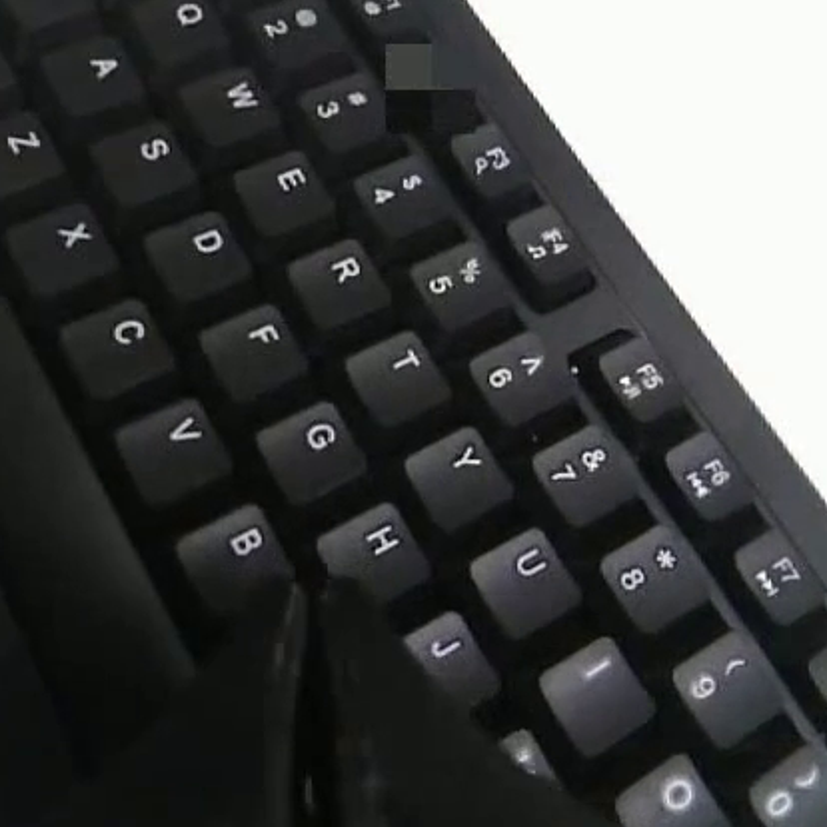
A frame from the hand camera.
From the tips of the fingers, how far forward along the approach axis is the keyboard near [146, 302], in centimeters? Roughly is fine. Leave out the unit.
5

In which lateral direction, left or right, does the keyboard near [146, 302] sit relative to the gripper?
left

